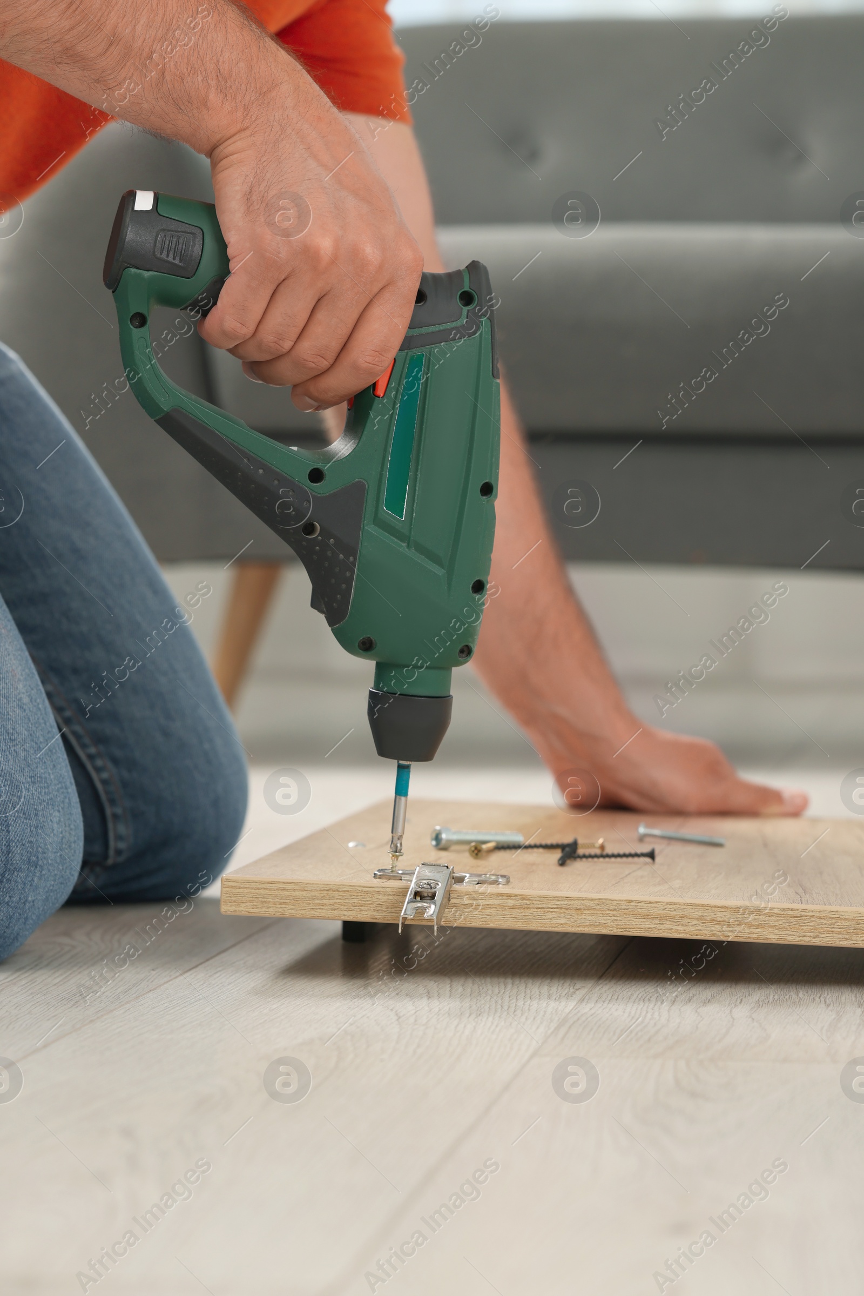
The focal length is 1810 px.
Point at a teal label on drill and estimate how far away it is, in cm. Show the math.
Location: (403, 438)
Edge pixels: (393, 515), (416, 353)
Size in the image = sqrt((416 - 393)^2 + (515 - 353)^2) = 164 px
Real size: about 7.7 cm
Depth = focal length * real size / size in the image = 1810 * 7.7 / 164 = 85.0 cm
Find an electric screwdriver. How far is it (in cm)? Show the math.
Location: (362, 485)
Edge pixels: (164, 195), (465, 661)
Size in the image = sqrt((465 - 164)^2 + (661 - 195)^2) = 555 px
Real size: about 26.1 cm
Depth = focal length * real size / size in the image = 1810 * 26.1 / 555 = 85.1 cm
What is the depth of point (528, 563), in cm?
110.7
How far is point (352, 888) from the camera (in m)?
0.855
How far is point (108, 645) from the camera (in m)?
1.015
